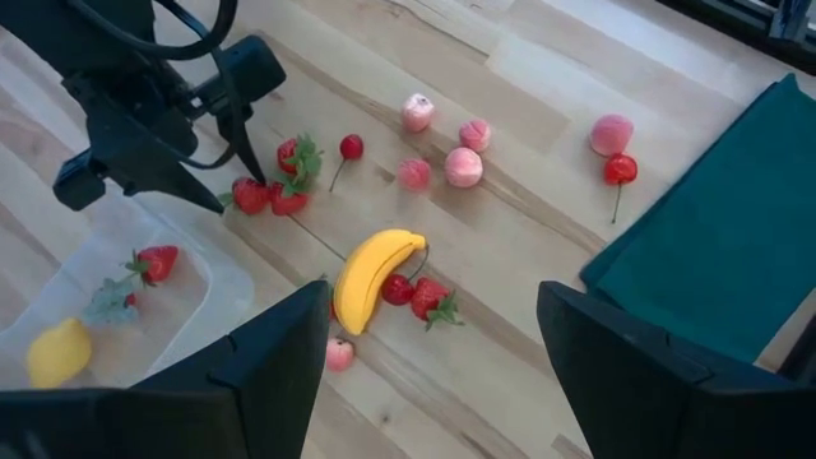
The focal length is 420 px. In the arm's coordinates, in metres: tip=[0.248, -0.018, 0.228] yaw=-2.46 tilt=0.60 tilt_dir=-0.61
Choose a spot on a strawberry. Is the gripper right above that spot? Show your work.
Strawberry: at (398, 288)
Where the gripper would land: (474, 313)
Gap right in the image ≈ -0.059 m
Gap up in the image ≈ 0.018 m
Image right, in the arm's axes = (cos(yaw), sin(yaw)) = (cos(-2.46), sin(-2.46)) = (-0.777, -0.630)
Image up, in the arm's axes = (-sin(yaw), cos(yaw)) = (0.630, -0.777)
Move = gap right · image right + gap up · image up = -0.059 · (-0.777, -0.630) + 0.018 · (0.630, -0.777) = (0.057, 0.023) m
New position = tip + move = (0.248, -0.018) + (0.057, 0.023) = (0.305, 0.005) m
Length of the move = √(0.057² + 0.023²) = 0.061 m
Lined up (within 0.02 m)? 0.061 ≥ 0.02, so no
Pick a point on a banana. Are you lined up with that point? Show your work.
Banana: at (392, 244)
Where the gripper would land: (474, 313)
Gap right in the image ≈ -0.063 m
Gap up in the image ≈ 0.054 m
Image right, in the arm's axes = (cos(yaw), sin(yaw)) = (cos(-2.46), sin(-2.46)) = (-0.777, -0.630)
Image up, in the arm's axes = (-sin(yaw), cos(yaw)) = (0.630, -0.777)
Move = gap right · image right + gap up · image up = -0.063 · (-0.777, -0.630) + 0.054 · (0.630, -0.777) = (0.083, -0.002) m
New position = tip + move = (0.248, -0.018) + (0.083, -0.002) = (0.331, -0.020) m
Length of the move = √(0.083² + (-0.002)²) = 0.083 m
Lined up (within 0.02 m)? 0.083 ≥ 0.02, so no
